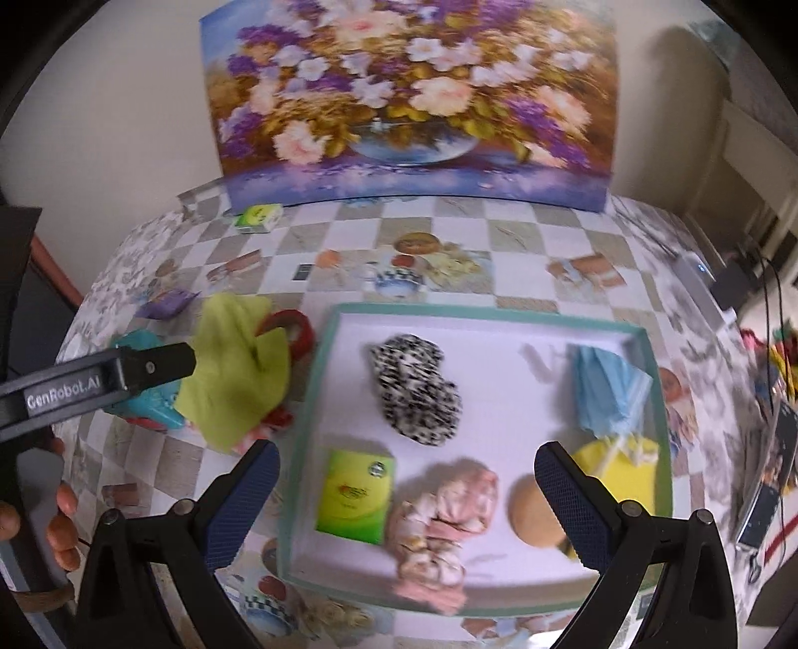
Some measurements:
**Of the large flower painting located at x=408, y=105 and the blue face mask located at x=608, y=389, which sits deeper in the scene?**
The large flower painting.

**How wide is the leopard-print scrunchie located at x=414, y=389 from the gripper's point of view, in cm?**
5.4 centimetres.

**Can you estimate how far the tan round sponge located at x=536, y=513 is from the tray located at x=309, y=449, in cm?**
18.0 centimetres.

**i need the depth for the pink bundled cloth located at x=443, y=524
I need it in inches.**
7.0 inches.

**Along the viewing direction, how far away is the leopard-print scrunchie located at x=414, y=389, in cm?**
21.2 centimetres.

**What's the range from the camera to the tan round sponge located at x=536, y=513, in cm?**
18.0 centimetres.

